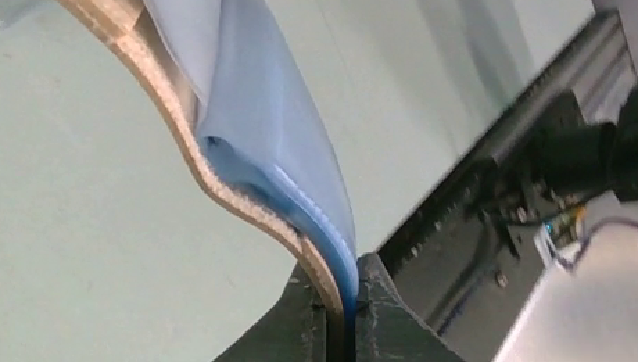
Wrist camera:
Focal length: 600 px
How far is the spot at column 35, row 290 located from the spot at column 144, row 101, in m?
0.096 meters
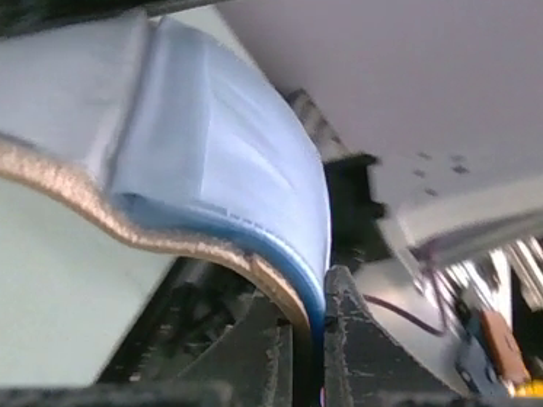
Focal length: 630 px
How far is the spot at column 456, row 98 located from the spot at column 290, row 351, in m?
0.711 meters
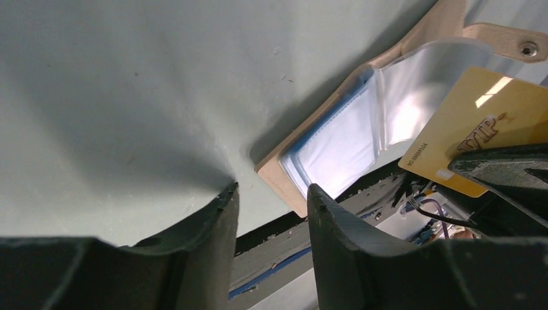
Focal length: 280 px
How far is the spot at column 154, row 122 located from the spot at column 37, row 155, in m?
0.034 meters
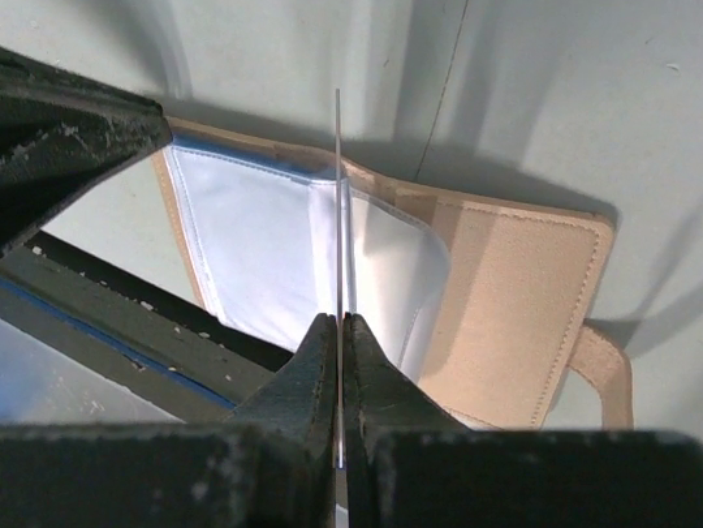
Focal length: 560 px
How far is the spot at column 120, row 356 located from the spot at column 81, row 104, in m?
0.232 meters
